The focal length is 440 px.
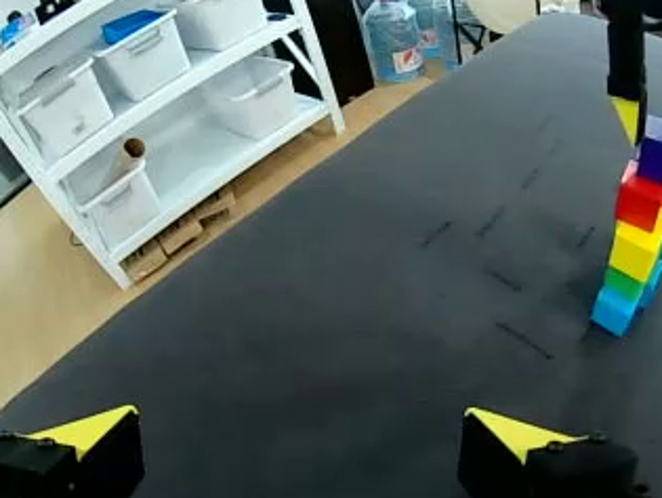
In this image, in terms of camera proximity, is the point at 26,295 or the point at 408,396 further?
the point at 26,295

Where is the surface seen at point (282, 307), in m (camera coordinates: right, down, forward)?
(-0.042, 0.052, 0.385)

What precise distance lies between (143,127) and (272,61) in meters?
0.621

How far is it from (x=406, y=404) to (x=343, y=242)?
0.175m

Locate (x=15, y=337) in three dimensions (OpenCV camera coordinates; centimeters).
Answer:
(-136.6, 38.7, 154.6)

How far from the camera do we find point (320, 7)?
68.84 inches

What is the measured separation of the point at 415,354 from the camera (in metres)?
0.323

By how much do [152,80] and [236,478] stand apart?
4.440 ft

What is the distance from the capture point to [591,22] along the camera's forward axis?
65.8 cm

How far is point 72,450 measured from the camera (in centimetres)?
6.9

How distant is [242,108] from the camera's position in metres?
1.619

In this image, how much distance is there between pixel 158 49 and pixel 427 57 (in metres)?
1.413

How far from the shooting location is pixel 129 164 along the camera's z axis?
53.98 inches

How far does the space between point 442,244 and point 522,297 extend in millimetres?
90

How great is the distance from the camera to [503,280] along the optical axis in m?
0.347

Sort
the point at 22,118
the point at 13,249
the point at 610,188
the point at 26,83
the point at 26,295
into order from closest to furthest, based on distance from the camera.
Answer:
the point at 610,188, the point at 22,118, the point at 26,83, the point at 26,295, the point at 13,249

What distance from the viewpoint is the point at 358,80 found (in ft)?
6.793

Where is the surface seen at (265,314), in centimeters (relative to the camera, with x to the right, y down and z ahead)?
(-5.7, 5.8, 38.6)

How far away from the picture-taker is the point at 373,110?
197.1 centimetres

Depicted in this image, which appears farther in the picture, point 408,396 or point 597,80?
point 597,80

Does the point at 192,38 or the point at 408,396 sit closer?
the point at 408,396

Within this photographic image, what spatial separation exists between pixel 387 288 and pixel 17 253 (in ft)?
7.846

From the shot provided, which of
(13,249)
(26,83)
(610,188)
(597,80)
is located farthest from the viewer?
(13,249)
